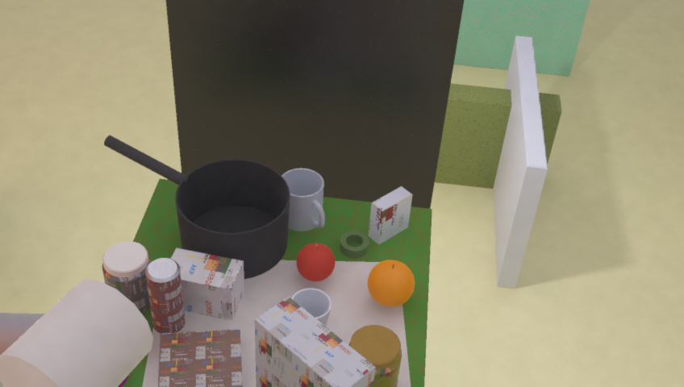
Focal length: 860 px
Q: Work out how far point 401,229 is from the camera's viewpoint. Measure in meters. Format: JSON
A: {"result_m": 1.62}
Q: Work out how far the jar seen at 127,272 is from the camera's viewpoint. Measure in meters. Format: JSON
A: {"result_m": 1.37}
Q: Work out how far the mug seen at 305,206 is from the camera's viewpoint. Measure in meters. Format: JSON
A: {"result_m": 1.57}
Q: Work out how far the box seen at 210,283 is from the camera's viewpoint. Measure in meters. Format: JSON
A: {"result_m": 1.39}
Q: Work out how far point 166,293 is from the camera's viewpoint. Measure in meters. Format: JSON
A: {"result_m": 1.34}
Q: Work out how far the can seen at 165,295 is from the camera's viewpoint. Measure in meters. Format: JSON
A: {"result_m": 1.34}
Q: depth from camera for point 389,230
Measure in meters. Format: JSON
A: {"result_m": 1.59}
